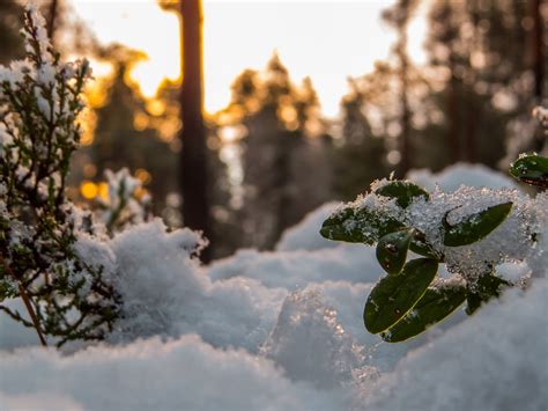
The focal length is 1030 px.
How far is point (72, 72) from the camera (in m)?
0.301
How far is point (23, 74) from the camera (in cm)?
30.1
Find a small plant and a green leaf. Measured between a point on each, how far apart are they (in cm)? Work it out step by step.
Small plant: pixel (436, 243), depth ≈ 23.7 cm
Green leaf: pixel (427, 313), depth ≈ 23.8 cm
Difference across the image ≈ 1.6 cm
Depth difference = 23.8 − 23.7 = 0.1 cm
Distance = √(difference across the image² + depth difference²) = √(1.6² + 0.1²) = 1.6 cm
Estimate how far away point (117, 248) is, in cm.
29.8
